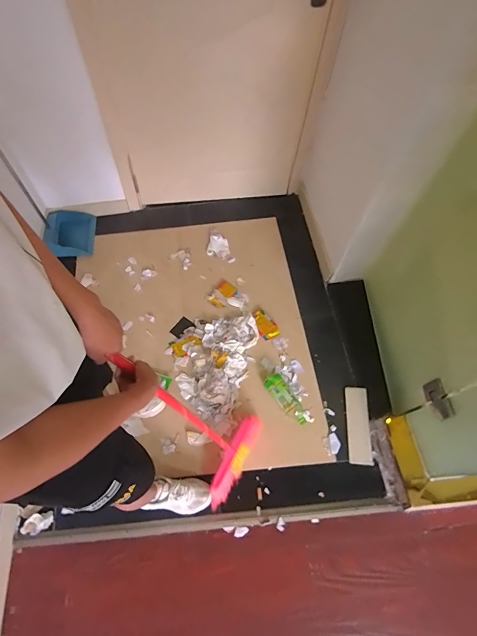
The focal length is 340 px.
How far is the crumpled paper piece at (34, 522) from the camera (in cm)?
113.1
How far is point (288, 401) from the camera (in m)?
1.24
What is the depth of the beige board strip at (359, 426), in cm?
121.9
